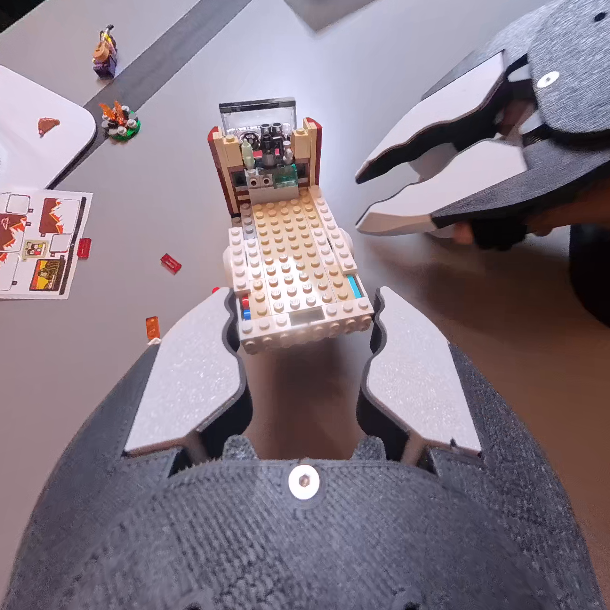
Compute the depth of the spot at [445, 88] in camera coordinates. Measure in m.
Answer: 0.146 m
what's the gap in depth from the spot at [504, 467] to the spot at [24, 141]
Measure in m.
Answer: 0.185 m
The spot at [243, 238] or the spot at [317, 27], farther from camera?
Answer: the spot at [317, 27]
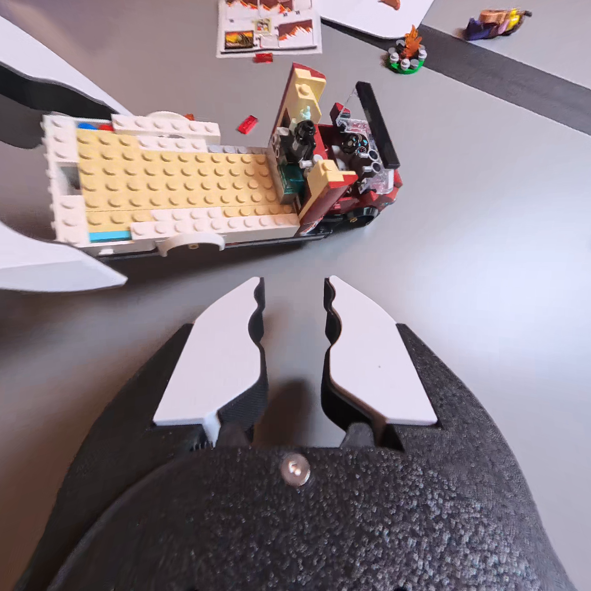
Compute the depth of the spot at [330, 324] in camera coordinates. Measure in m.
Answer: 0.104 m
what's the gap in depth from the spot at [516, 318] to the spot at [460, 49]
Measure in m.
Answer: 0.060 m
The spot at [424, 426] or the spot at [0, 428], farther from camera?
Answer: the spot at [0, 428]
